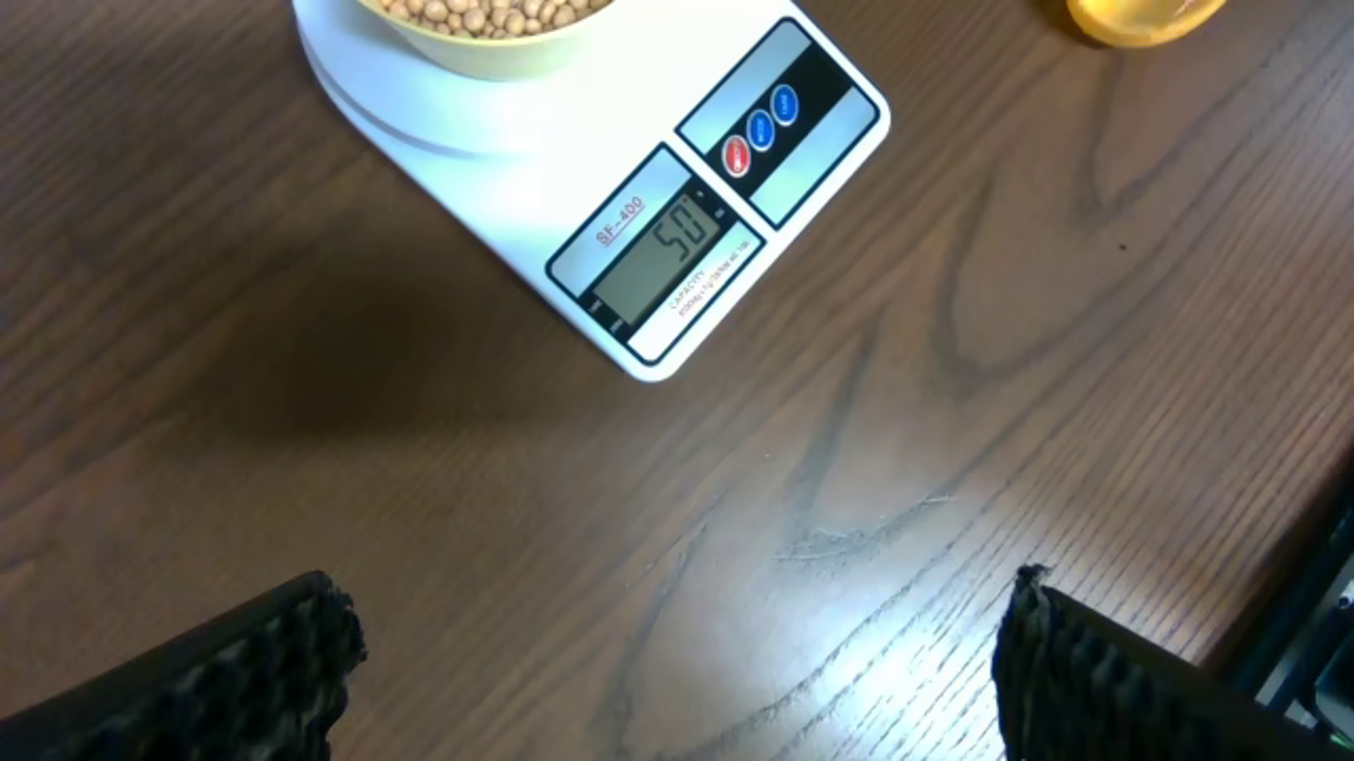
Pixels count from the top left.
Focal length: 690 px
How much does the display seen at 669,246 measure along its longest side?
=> 5.2 cm.
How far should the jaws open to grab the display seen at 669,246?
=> 2.0 cm.
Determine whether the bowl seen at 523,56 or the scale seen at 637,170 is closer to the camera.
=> The bowl.
